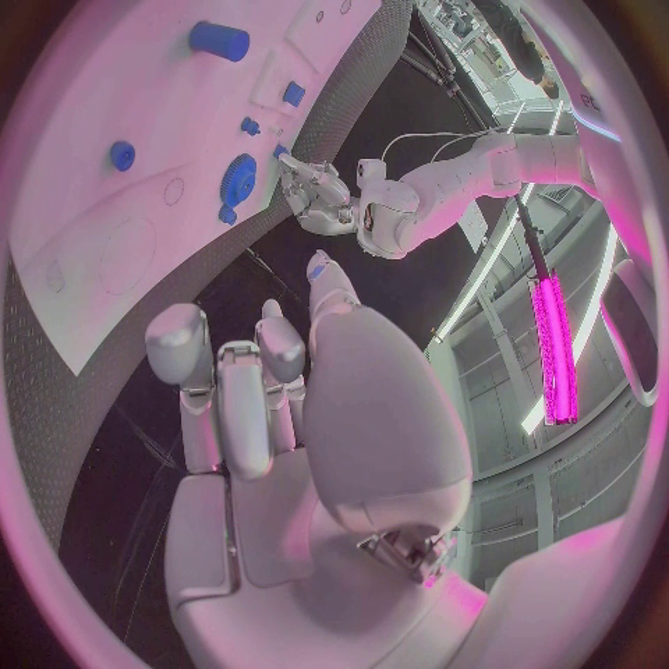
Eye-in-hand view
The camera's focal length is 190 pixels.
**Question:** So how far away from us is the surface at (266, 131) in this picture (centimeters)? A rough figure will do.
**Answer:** 19 centimeters.

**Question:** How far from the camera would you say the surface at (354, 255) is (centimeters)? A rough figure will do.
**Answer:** 103 centimeters.

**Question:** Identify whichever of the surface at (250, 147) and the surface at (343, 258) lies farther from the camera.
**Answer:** The surface at (343, 258).

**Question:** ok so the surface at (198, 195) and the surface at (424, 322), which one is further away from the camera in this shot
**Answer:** The surface at (424, 322).

